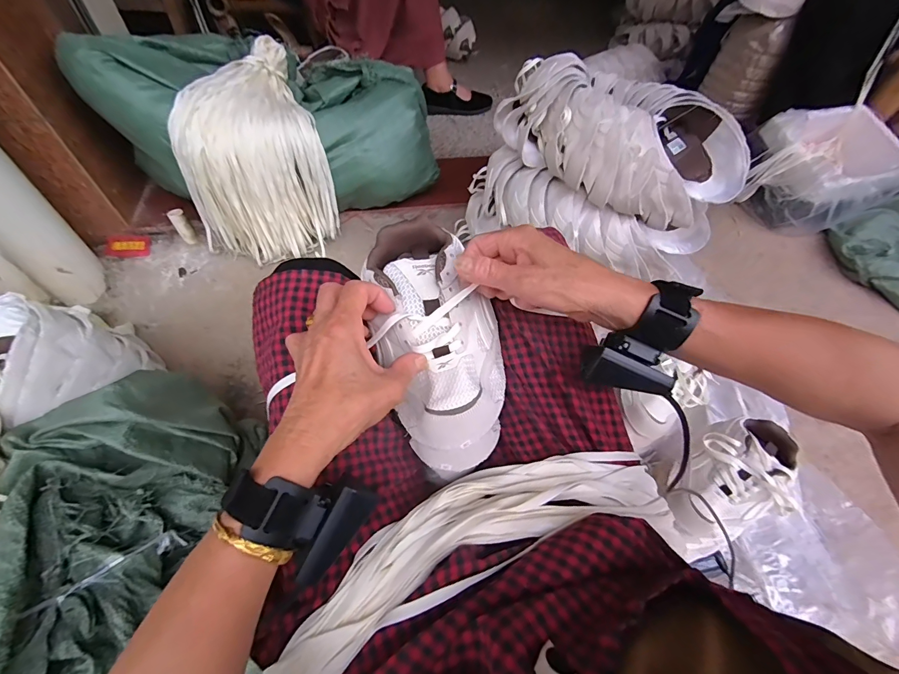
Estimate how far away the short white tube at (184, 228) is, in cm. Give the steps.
Opposite edges: (172, 209), (194, 244)
True size ≈ 9.5 cm
Size in the image = √((194 − 172)² + (244 − 209)²) = 41 px
Focal length ≈ 380 px
Depth = focal length × true size / size in the image = 380 × 9.5 / 41 = 88.0 cm
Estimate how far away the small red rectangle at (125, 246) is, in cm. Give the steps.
Opposite edges: (105, 246), (150, 246)
True size ≈ 10.5 cm
Size in the image = 150 − 105 = 45 px
Depth = focal length × true size / size in the image = 380 × 10.5 / 45 = 88.7 cm
